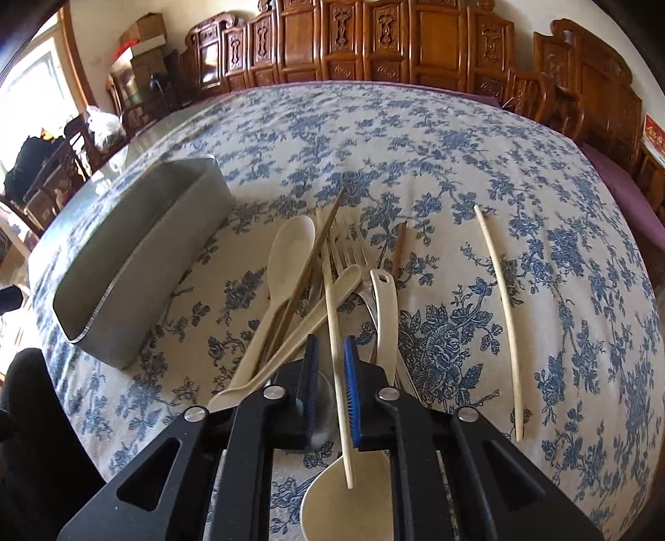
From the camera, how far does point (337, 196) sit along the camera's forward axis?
22.4cm

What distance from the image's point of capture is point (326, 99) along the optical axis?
432 mm

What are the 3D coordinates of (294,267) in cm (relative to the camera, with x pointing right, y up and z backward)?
(-2.5, 0.9, -17.3)

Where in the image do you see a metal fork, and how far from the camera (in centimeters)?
(353, 257), 18.5 centimeters

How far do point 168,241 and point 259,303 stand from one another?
0.090 metres

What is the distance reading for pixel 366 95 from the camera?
0.430 meters

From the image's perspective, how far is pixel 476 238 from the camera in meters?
0.185

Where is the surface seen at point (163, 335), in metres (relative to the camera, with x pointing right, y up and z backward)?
(-0.129, -0.042, -0.165)

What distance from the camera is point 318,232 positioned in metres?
0.181

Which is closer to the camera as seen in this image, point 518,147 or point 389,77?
point 518,147

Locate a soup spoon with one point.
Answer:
(350,503)

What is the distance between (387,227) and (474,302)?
0.090m

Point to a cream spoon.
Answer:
(286, 257)

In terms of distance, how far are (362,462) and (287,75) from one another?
1.562 meters

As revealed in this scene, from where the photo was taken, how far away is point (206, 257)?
0.205 metres

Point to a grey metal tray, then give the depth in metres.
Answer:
[136,266], 0.145 metres

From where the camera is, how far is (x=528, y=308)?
14.4cm

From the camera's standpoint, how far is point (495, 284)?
15.9 centimetres

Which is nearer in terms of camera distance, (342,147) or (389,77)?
(342,147)

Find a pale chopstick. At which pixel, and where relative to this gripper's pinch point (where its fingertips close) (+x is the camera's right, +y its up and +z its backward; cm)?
(335,333), offset (0.1, 0.8, -0.9)

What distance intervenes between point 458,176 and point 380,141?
11.0 centimetres

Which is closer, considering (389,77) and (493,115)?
(493,115)
